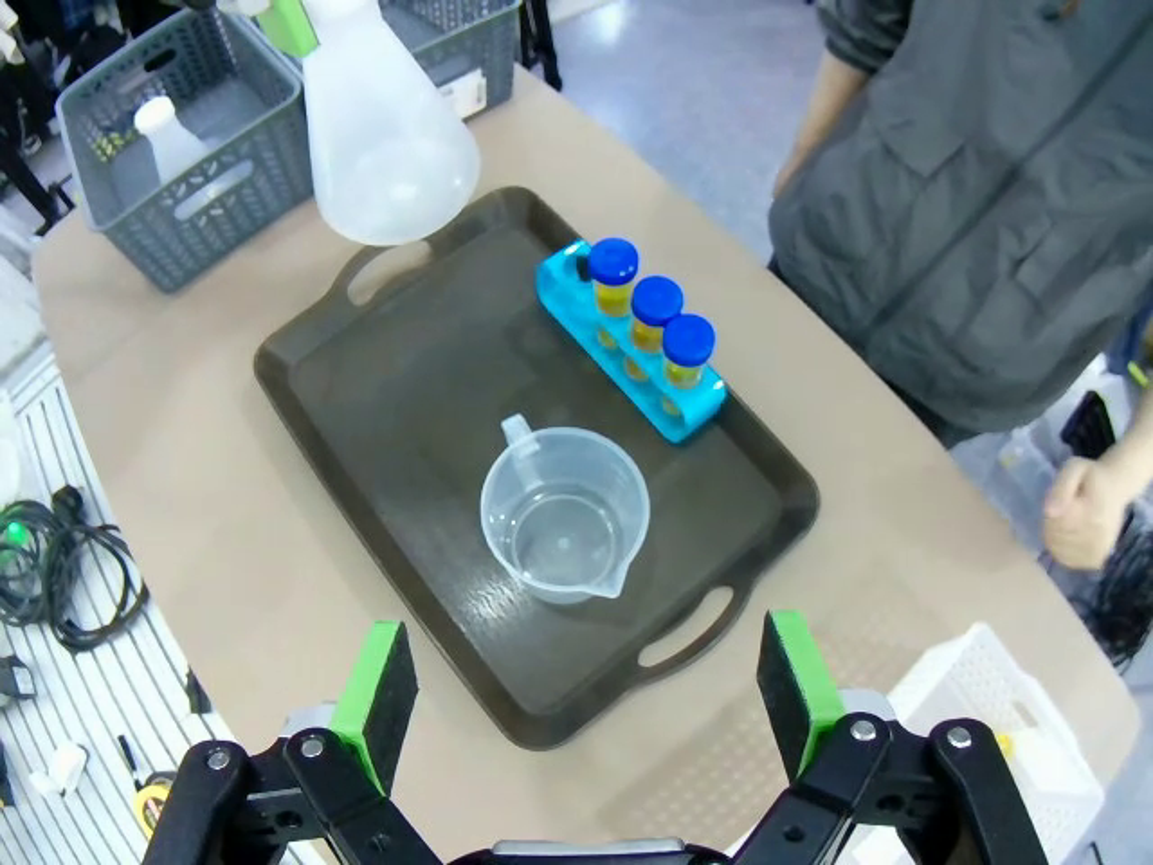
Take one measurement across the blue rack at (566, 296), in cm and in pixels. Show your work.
Real span ~ 17.6 cm
Opposite edges: (545, 259), (707, 421)
Span in the image = sqrt((707 - 545)**2 + (421 - 259)**2) = 229 px
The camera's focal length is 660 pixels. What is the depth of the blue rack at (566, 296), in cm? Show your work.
Distance = focal length * real span / span in the image = 660 * 17.6 / 229 = 50.7 cm
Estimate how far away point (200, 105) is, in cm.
63.5
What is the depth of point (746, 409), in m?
0.480
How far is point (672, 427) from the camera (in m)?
0.481
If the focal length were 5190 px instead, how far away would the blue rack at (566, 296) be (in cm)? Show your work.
Distance = focal length * real span / span in the image = 5190 * 17.6 / 229 = 398.9 cm
